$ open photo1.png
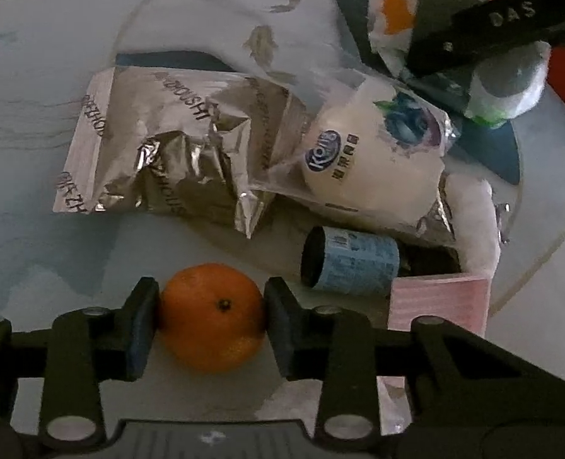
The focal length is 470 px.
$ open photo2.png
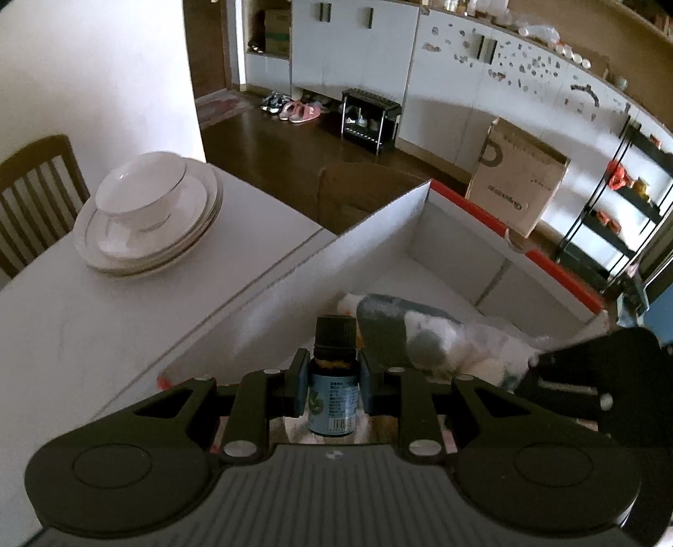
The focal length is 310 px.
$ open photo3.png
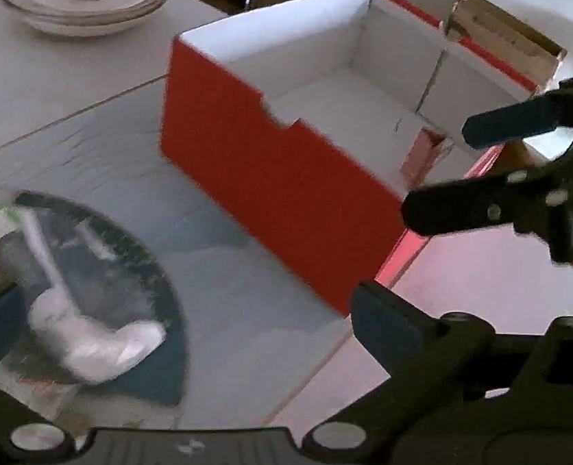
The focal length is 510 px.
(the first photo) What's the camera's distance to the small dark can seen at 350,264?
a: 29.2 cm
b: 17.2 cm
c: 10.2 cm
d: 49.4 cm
b
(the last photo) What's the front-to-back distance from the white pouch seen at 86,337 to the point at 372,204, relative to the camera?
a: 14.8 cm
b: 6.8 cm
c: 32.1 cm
b
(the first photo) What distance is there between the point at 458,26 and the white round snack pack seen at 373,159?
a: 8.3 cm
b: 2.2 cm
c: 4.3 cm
a
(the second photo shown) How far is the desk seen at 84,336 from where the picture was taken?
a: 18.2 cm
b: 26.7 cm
b
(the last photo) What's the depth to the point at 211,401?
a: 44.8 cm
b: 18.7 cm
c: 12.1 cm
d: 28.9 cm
d
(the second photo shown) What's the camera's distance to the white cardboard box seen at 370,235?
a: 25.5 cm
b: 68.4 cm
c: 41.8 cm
a
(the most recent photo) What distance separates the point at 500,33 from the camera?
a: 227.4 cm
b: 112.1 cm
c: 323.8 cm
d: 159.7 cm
d
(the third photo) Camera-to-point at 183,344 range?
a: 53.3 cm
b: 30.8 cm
b
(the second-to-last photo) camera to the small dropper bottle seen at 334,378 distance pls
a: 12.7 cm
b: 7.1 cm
a
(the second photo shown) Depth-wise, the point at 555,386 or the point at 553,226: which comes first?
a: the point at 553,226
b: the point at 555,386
b
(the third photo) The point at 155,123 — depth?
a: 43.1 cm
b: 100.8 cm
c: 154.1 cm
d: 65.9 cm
a
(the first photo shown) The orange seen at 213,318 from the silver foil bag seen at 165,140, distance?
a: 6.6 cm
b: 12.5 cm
a
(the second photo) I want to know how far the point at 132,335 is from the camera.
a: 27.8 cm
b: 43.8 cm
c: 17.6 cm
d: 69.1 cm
a
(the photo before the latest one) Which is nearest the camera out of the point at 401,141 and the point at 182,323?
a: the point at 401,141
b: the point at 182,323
b
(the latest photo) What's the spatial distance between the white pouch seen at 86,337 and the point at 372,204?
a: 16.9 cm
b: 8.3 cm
a
